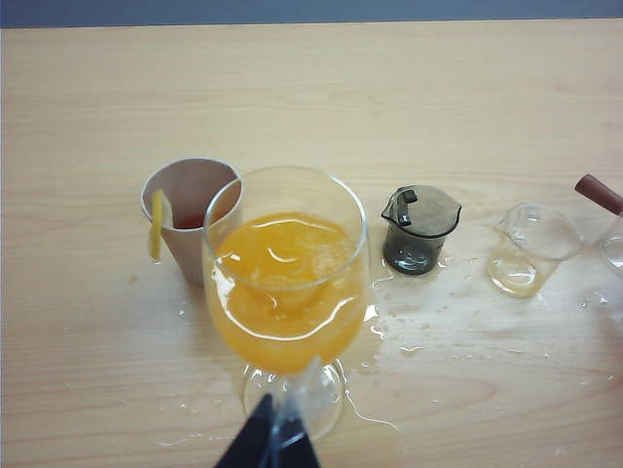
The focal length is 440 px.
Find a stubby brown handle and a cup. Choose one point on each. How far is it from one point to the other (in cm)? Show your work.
Stubby brown handle: pixel (589, 185), depth ≈ 41.6 cm
Cup: pixel (539, 238), depth ≈ 43.0 cm
Gap across the image ≈ 6.3 cm
Depth gap = 43.0 − 41.6 = 1.4 cm
Total distance = √(gap across the image² + depth gap²) = √(6.3² + 1.4²) = 6.5 cm
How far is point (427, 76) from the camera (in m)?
0.597
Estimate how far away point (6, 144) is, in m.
0.490
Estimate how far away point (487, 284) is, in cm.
39.5
